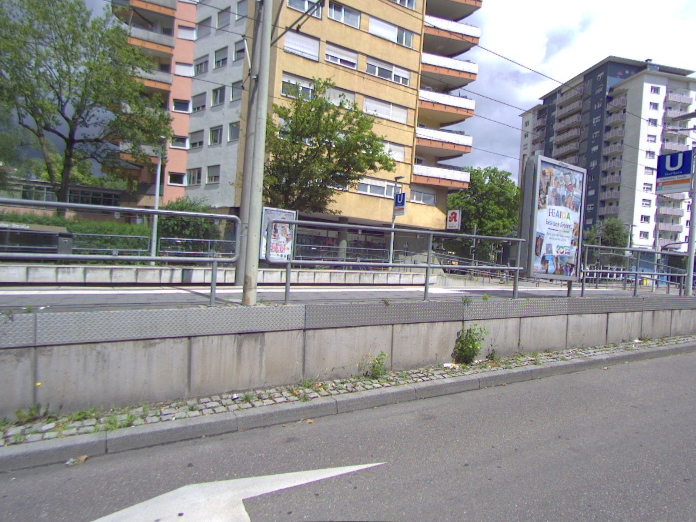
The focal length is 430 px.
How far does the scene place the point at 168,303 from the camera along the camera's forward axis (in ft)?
13.7

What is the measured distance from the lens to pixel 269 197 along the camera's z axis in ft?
91.3

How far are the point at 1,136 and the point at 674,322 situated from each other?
35612 millimetres

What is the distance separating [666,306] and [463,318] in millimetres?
5954

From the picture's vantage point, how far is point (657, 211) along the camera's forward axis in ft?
253

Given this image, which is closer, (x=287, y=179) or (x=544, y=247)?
(x=544, y=247)

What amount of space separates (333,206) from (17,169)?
2378cm

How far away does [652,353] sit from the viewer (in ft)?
24.6

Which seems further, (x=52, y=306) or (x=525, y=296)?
(x=525, y=296)

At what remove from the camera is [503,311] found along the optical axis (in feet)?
20.8

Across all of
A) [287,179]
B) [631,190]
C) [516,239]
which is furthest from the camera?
[631,190]

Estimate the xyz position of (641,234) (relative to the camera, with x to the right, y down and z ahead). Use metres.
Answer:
(52.61, -4.60, 76.24)

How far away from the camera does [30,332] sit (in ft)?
11.4

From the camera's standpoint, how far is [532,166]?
22.2 ft

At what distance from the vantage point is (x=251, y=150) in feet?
14.7

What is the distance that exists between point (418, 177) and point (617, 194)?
6401 cm

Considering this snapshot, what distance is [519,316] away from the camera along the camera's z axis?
21.4ft

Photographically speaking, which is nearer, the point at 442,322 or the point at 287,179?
the point at 442,322

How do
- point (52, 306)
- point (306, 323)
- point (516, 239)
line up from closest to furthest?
point (52, 306)
point (306, 323)
point (516, 239)

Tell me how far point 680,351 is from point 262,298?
752cm

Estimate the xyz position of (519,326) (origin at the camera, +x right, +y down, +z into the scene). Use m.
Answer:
(2.65, 0.97, 6.58)

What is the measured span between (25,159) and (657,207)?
90.3m

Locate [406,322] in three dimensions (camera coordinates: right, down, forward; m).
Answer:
(0.75, 0.75, 5.42)
